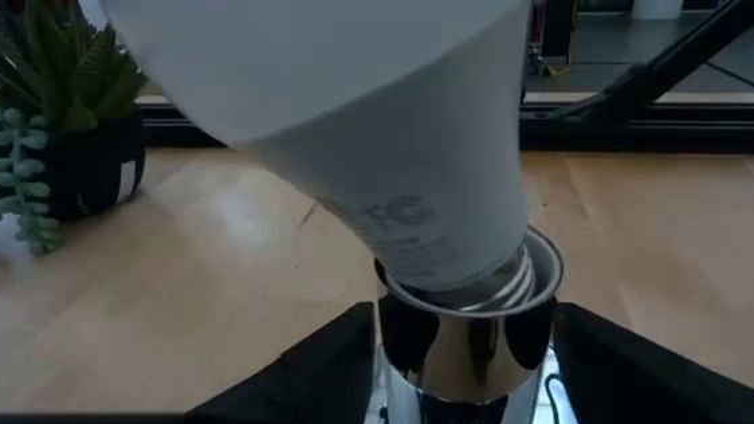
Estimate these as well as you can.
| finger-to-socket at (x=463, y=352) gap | 1 in |
